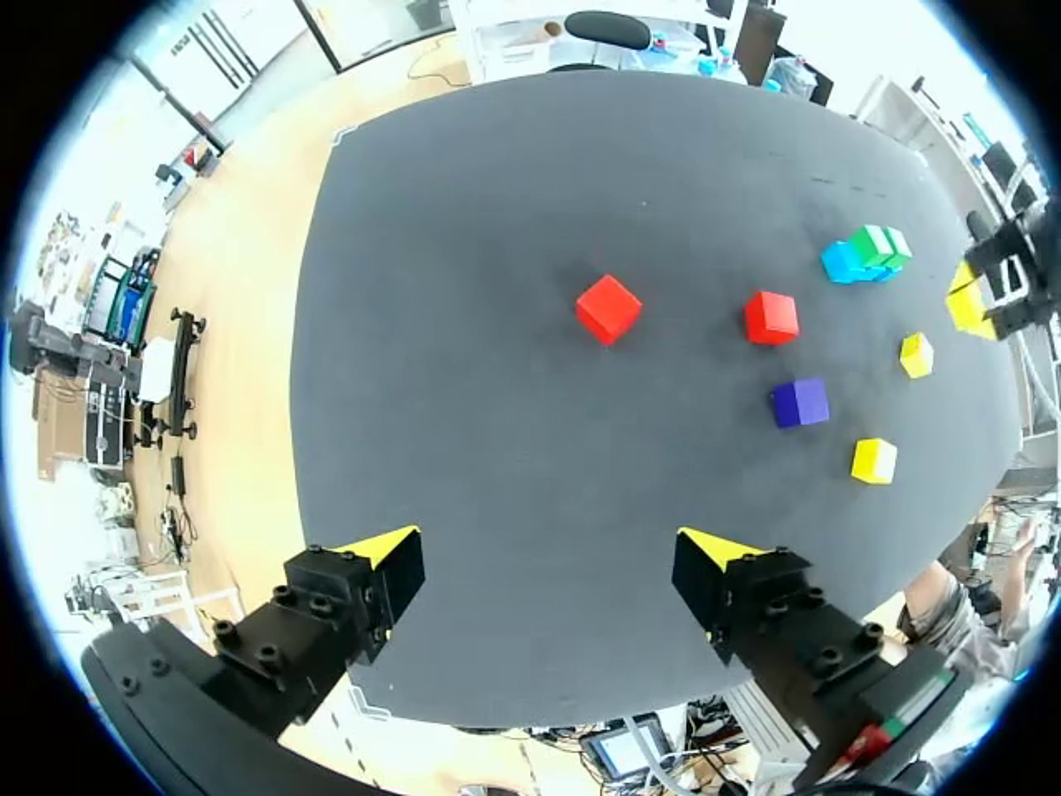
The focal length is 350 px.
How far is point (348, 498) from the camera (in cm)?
23.2
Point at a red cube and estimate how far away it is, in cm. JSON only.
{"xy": [605, 307], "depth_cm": 20.9}
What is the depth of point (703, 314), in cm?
23.3
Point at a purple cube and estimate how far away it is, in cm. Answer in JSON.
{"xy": [801, 405], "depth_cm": 18.9}
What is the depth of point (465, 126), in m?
0.28
